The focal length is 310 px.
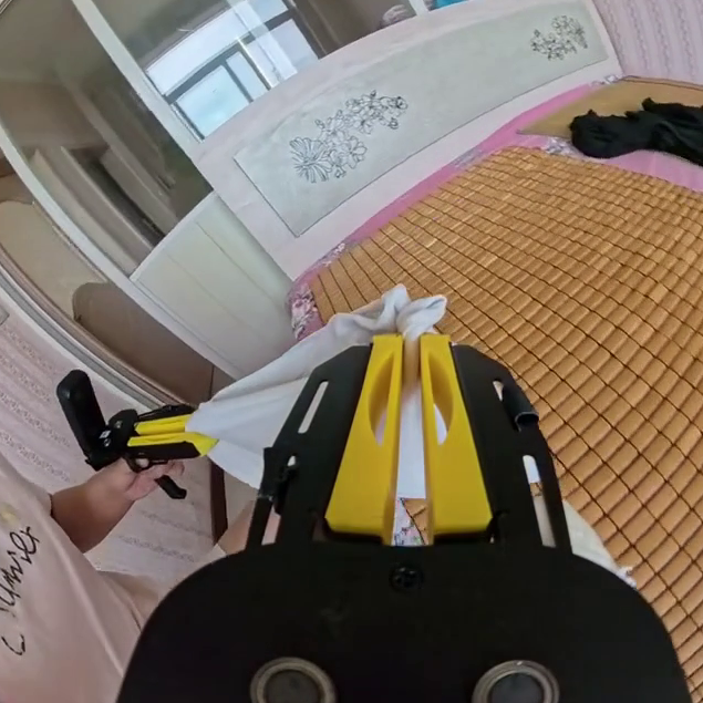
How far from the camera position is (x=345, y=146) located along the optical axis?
84.6 centimetres

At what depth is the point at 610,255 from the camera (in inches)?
16.19

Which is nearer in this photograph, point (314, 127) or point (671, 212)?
point (671, 212)

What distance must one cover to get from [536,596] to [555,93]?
152.3cm

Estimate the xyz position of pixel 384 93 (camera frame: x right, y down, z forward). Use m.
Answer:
(0.073, -0.799, 0.768)

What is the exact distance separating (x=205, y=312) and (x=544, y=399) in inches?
48.54

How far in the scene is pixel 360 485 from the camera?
0.069 meters

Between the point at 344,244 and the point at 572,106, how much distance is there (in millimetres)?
1041

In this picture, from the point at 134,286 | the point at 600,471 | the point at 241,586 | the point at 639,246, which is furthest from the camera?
the point at 134,286

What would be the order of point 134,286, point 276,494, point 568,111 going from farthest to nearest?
point 134,286 > point 568,111 > point 276,494

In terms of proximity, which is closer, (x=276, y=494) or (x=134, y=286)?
(x=276, y=494)

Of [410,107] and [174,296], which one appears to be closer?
[410,107]

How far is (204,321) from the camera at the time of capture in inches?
48.93

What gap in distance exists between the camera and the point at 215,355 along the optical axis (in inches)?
53.10

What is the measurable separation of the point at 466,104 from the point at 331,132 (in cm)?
48.6

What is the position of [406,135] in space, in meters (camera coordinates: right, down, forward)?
(0.158, -0.697, 0.854)

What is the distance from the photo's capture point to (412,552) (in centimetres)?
4.9

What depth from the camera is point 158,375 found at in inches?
64.69

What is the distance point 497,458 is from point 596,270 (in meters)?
0.541

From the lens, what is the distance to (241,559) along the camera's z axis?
0.051 meters

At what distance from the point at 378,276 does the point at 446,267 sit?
0.191 m

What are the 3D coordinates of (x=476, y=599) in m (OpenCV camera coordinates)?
(0.019, 0.042, 0.040)

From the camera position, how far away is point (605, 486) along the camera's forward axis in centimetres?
26.3
